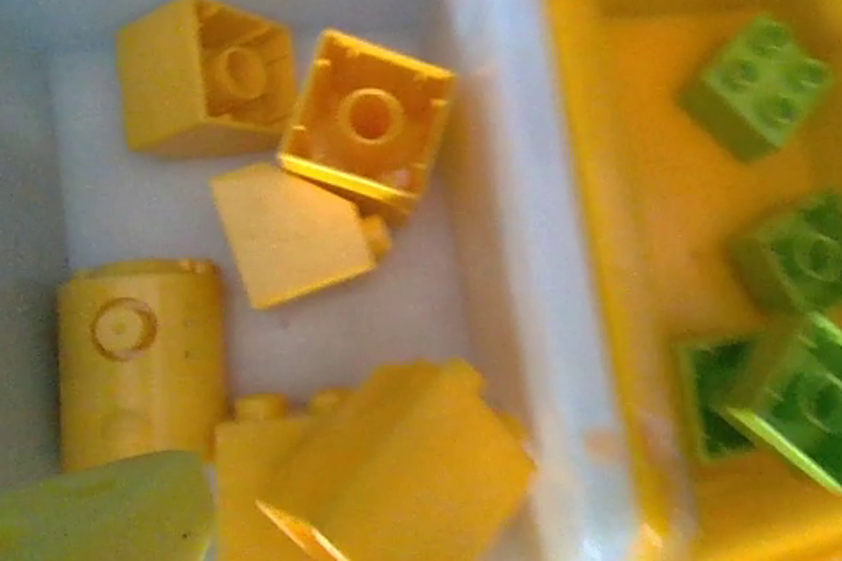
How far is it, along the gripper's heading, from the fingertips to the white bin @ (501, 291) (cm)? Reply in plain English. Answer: Only counting the approach direction, the white bin @ (501, 291) is forward of the fingertip plane by 5.7 centimeters.
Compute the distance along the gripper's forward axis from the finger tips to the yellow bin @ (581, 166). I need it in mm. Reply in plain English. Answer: The along-axis distance from the fingertips to the yellow bin @ (581, 166) works out to 51 millimeters.
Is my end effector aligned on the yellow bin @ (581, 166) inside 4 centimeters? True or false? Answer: true
